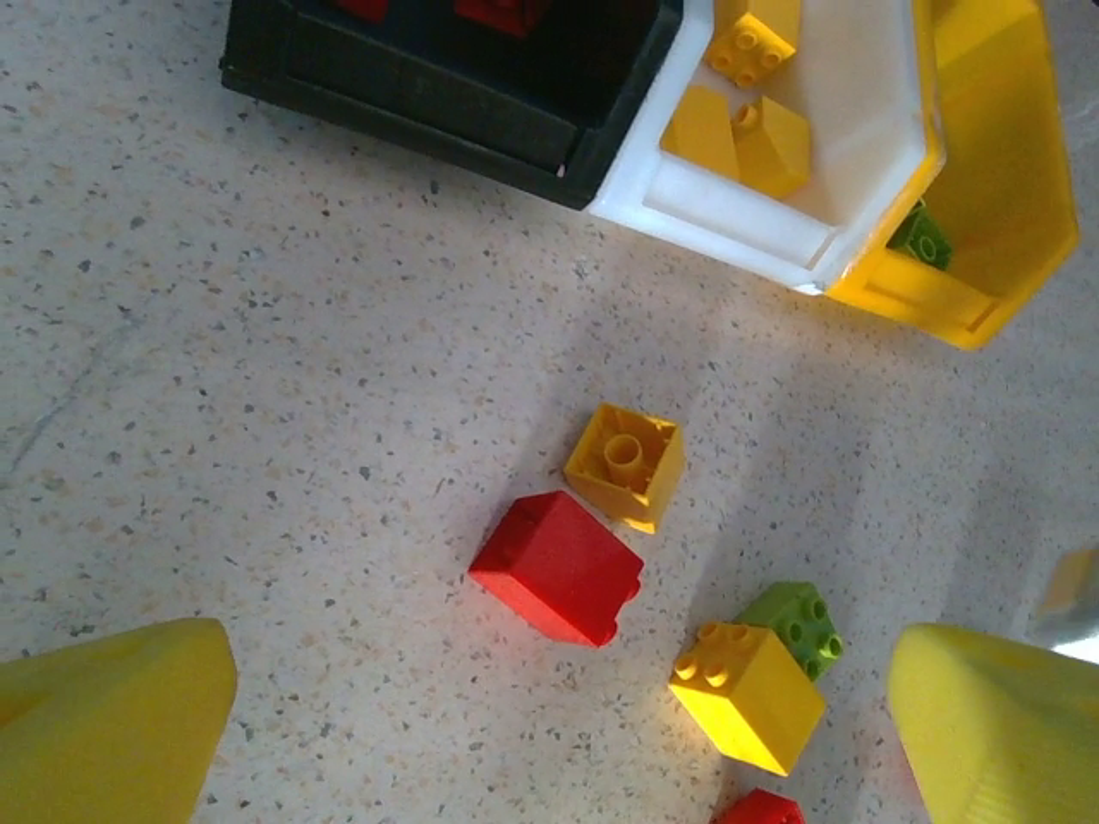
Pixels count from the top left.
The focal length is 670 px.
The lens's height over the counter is 21.0 cm.
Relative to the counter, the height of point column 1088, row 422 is 0.0 cm.
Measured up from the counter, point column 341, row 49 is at 4.1 cm.
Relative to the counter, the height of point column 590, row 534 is 3.2 cm.
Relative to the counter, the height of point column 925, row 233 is 2.3 cm.
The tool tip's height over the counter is 12.4 cm.
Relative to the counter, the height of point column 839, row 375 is 0.0 cm.
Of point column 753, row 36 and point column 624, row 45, point column 624, row 45 is higher.
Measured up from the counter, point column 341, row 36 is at 4.3 cm.
